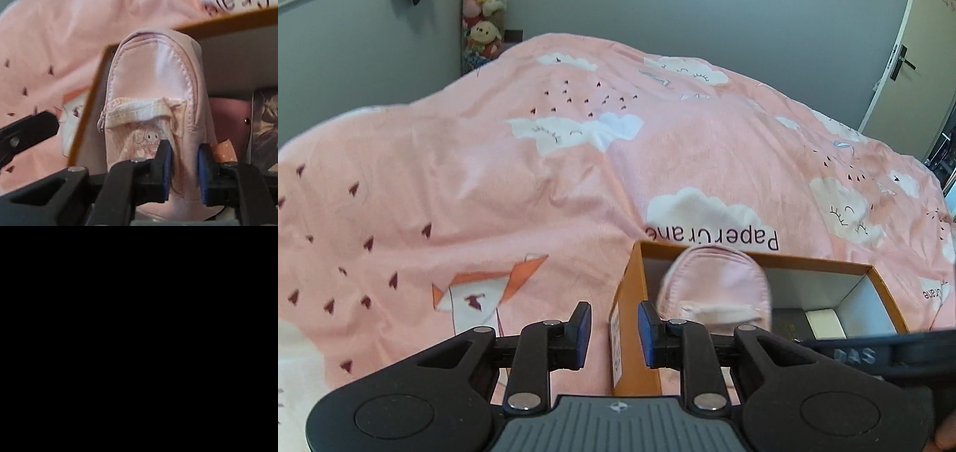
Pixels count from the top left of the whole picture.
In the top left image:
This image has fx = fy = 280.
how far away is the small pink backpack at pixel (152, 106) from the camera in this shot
~5.6 in.
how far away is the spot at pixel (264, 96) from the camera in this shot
~9.0 in.
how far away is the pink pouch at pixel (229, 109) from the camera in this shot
~9.8 in.
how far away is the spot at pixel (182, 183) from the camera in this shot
~5.1 in.
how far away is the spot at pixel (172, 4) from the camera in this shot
~12.8 in.
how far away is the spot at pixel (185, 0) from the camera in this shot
~12.4 in.
